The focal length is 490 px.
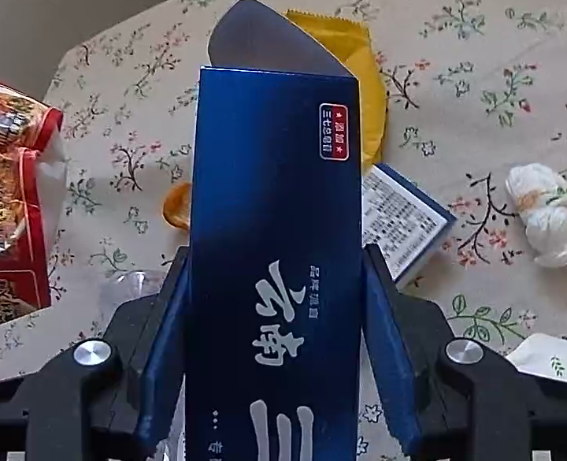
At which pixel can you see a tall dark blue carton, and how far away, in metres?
(272,291), 0.107 metres

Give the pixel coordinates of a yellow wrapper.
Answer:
(359,70)

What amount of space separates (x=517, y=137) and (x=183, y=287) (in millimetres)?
230

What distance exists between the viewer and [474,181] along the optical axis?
260 mm

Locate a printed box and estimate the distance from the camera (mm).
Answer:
(406, 220), 245 mm

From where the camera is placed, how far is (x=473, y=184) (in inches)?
10.19

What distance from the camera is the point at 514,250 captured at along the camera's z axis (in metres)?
0.235

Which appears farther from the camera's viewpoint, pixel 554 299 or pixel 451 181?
pixel 451 181

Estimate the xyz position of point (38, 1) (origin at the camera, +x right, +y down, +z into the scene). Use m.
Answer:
(-0.388, -0.341, 0.627)

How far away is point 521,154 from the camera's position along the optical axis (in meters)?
0.253

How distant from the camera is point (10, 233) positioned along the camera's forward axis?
15.4 cm

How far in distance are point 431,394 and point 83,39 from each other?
82.9cm

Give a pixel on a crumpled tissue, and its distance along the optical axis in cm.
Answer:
(548,212), 21.2 cm

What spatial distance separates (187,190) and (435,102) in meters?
0.169

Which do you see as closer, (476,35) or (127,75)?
(476,35)

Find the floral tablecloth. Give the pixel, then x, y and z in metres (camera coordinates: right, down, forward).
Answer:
[524,31], at (0.169, -0.131, 0.285)

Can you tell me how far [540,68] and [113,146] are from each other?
0.324m

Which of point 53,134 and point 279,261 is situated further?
point 53,134

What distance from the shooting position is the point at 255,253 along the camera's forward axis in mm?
107

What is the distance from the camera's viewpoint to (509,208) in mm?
245

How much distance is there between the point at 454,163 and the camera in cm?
26.8

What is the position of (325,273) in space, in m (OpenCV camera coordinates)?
(0.009, 0.010, 0.109)
